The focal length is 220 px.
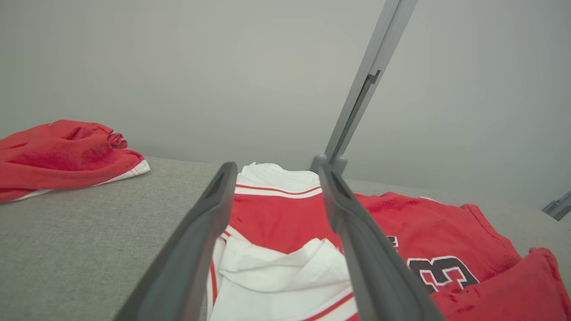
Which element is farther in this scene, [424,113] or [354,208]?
[424,113]

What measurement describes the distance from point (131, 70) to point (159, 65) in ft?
0.22

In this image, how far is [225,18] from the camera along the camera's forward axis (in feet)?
1.48

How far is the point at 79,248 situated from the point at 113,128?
0.49 m

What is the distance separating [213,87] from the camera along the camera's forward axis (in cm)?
53.1

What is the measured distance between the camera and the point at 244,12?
449 millimetres

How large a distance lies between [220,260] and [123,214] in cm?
12.1

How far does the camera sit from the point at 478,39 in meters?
0.50

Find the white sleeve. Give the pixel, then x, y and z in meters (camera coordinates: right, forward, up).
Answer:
[276,272], at (-0.007, 0.196, -0.108)

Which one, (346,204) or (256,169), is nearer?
(346,204)

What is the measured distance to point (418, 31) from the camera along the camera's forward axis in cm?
49.0

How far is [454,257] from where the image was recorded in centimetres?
25.1

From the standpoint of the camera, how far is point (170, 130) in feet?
1.93

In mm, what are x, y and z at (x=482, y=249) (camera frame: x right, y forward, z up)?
(269, 282, -130)

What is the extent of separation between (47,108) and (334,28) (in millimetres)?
738

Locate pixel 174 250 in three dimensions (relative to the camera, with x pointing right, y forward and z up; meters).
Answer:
(-0.032, 0.062, -0.028)

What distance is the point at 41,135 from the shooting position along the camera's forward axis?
29.8 centimetres

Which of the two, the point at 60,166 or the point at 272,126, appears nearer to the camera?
the point at 60,166
